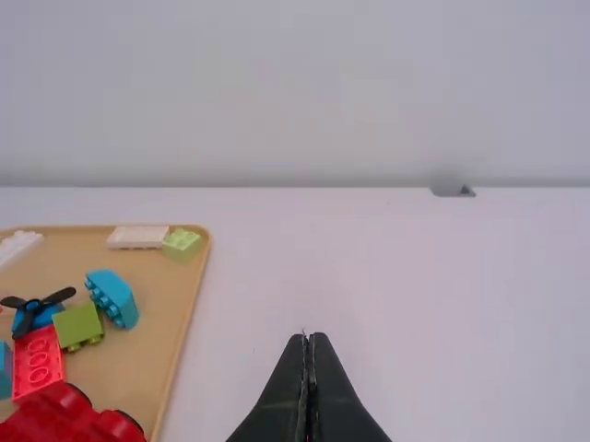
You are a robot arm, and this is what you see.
depth of the spot at (376, 121) relative to the spot at (100, 245), how much more
Roughly 12cm.
The spot at (573, 342) closer than the spot at (221, 155)?
yes
How far do you reckon the spot at (221, 155) is from the spot at (100, 245)?
That's roughly 22cm.
Please determine whether the spot at (53, 298) is closer to the camera than the spot at (243, 115).
yes
